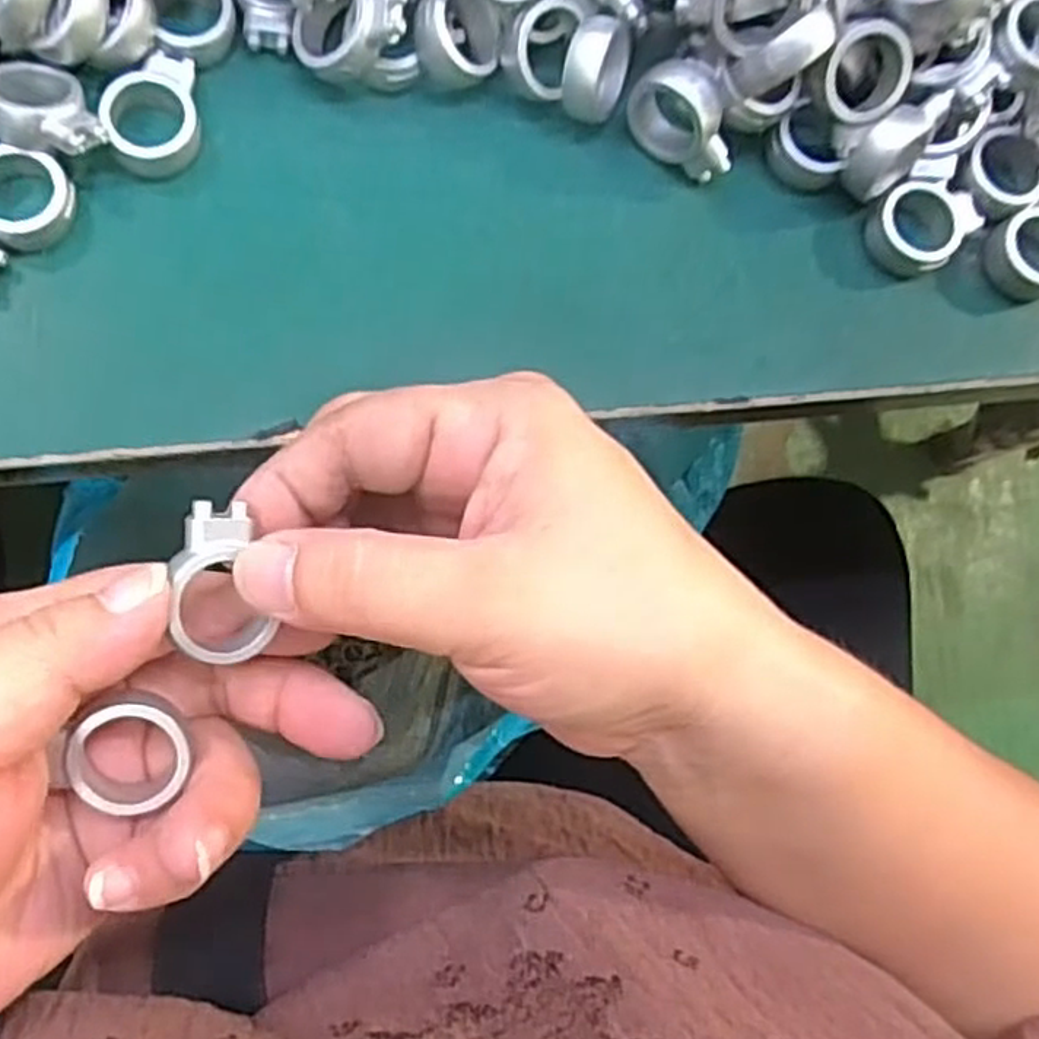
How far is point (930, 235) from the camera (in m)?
0.278
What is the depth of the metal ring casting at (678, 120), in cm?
27.1
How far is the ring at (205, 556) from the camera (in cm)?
19.8
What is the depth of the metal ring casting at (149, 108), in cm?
26.0
